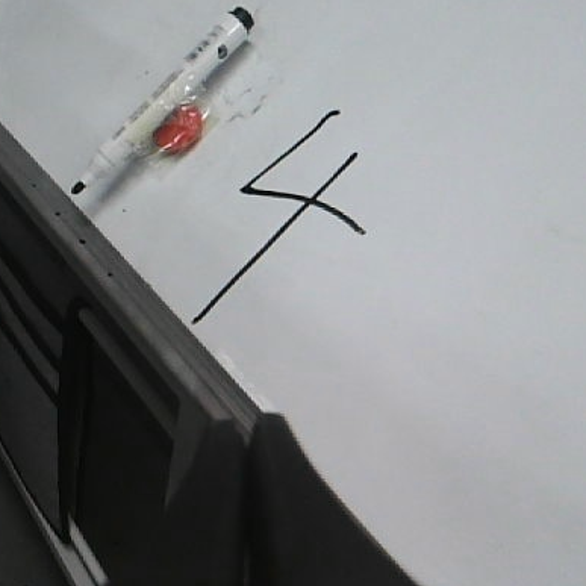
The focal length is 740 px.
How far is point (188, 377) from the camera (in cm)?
32.2
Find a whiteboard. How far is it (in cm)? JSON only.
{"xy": [494, 364], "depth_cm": 26.9}
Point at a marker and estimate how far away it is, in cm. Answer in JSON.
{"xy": [229, 34], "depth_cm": 38.9}
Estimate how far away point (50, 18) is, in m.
0.505
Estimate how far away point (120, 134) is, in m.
0.379
